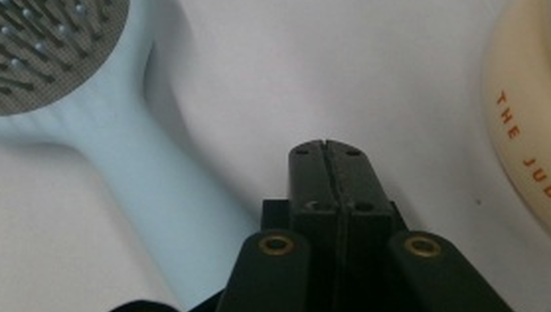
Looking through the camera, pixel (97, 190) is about 13 centimetres away.
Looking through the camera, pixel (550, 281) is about 11 centimetres away.
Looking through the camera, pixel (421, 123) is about 13 centimetres away.
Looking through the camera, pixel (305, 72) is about 14 centimetres away.
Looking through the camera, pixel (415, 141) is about 13 centimetres away.
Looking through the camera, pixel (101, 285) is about 12 centimetres away.
